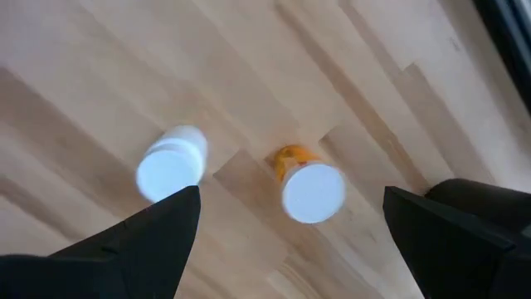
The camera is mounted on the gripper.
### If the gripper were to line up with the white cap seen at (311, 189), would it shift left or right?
Right, no doubt.

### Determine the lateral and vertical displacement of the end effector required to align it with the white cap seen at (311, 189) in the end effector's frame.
The gripper should go 1.8 cm right and 3.4 cm down.

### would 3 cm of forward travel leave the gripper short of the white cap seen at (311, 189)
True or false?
true

